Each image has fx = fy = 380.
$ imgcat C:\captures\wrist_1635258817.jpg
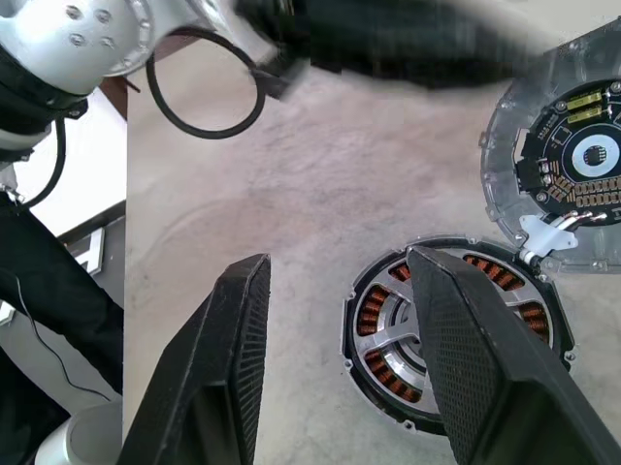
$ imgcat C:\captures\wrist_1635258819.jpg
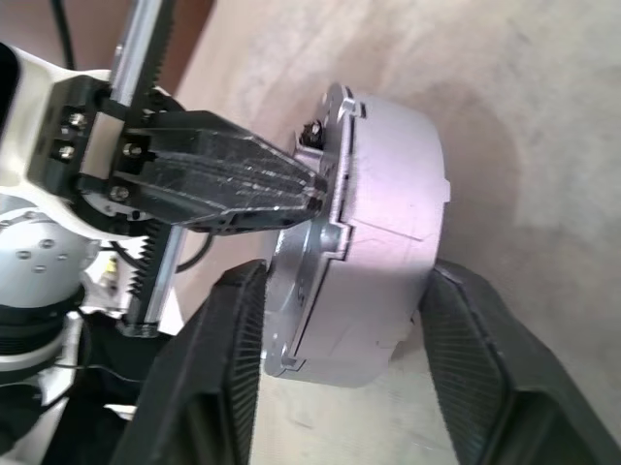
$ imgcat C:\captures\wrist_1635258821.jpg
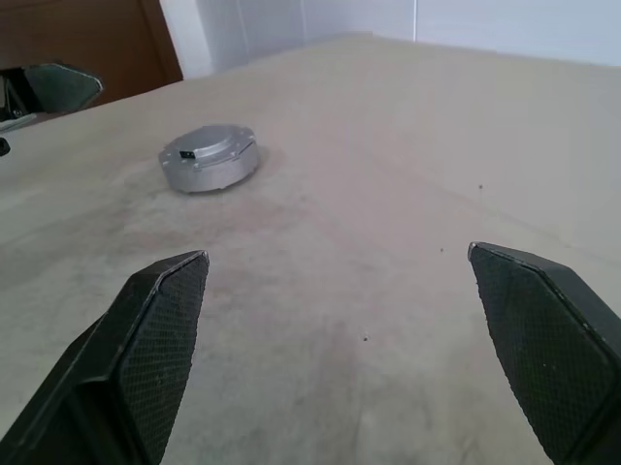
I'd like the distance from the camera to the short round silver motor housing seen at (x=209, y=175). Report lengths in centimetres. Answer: Its depth is about 34.7 cm.
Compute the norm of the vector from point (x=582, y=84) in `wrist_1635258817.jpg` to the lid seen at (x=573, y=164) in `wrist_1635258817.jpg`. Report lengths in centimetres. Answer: ~3.0 cm
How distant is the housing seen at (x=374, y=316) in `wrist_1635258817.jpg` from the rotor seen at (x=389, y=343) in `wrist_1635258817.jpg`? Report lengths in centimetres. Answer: I'd say 1.7 cm.
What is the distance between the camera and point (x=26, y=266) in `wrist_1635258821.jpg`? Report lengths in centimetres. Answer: The depth is 30.5 cm.
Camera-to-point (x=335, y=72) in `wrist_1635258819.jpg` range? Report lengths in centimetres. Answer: Its depth is about 22.0 cm.
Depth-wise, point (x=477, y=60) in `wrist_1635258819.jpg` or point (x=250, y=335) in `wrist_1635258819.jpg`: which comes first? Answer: Point (x=250, y=335) in `wrist_1635258819.jpg` is the nearer one.
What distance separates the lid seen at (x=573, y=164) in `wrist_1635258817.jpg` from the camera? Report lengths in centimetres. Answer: About 15.1 cm from the camera.
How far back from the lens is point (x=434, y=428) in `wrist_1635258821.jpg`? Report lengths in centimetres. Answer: That's 16.2 cm.
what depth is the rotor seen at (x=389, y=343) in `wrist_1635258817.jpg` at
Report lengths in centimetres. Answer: 17.1 cm or so.
